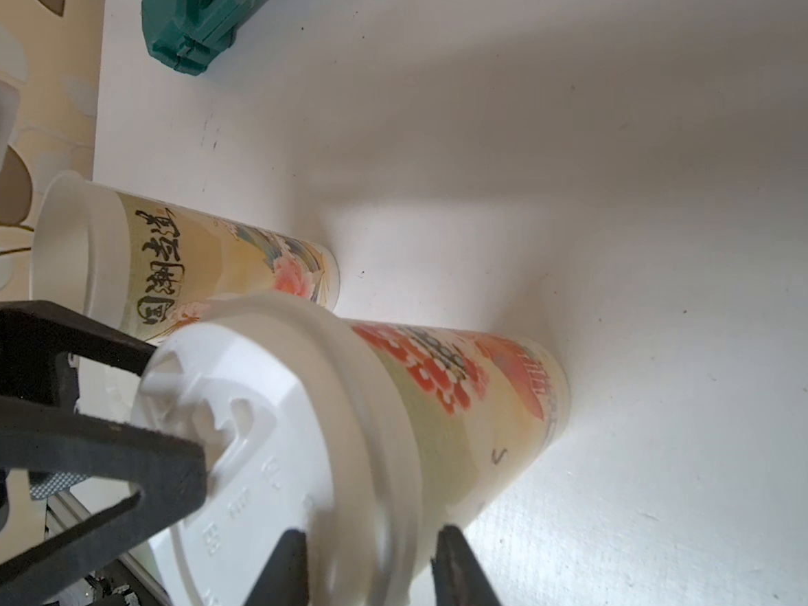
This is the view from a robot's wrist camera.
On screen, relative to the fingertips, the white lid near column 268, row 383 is higher.
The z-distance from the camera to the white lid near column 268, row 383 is 11 cm.
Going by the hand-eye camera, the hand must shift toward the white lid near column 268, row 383 up.
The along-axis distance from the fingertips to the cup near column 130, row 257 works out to 14 cm.
